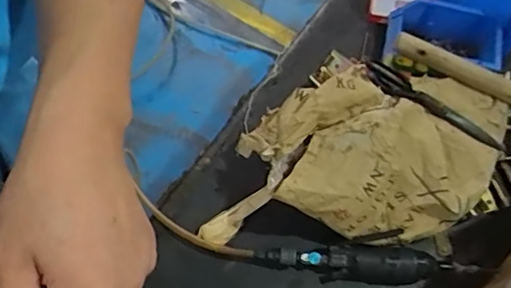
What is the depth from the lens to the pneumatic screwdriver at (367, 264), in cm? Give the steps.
Opposite edges: (253, 259), (481, 270)
True size across the view ~ 32.1 cm
Apparent size = sqrt((481 - 253)**2 + (270 - 259)**2) = 228 px
Focal length ~ 520 px
Depth = focal length * true size / apparent size = 520 * 32.1 / 228 = 73.2 cm
